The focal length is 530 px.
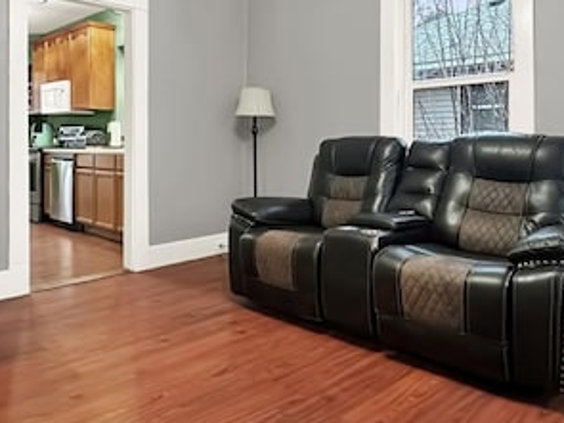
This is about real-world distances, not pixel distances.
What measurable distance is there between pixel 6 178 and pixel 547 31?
343 cm

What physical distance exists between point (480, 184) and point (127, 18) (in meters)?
2.87

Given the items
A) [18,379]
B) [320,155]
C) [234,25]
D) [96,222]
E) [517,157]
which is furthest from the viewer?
[96,222]

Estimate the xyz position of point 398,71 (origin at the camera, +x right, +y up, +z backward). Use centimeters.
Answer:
(83, 101, -375)

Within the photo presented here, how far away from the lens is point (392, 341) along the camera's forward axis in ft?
8.09

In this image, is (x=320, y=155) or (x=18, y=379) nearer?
(x=18, y=379)

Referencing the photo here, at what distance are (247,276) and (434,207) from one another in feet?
3.78

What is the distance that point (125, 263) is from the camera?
4263 millimetres

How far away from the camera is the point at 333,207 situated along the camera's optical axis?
11.2ft

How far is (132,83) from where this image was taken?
4.02 m

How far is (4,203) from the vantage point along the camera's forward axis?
3428 millimetres

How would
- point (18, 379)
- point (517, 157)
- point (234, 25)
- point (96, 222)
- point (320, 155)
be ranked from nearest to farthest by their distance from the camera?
point (18, 379) < point (517, 157) < point (320, 155) < point (234, 25) < point (96, 222)

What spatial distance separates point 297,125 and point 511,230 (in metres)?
2.22

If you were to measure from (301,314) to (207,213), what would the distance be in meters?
1.94

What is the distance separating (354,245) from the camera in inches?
103

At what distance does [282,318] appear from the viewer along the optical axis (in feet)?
10.00

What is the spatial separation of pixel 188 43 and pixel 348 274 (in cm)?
265

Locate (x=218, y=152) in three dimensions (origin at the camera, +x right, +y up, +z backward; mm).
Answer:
(-553, 529, -4634)

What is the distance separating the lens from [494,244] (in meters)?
2.64

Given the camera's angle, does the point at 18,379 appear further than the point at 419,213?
No

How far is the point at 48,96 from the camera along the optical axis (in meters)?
6.57

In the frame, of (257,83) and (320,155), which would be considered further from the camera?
(257,83)

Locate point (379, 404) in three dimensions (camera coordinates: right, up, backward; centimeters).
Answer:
(37, -72, -204)
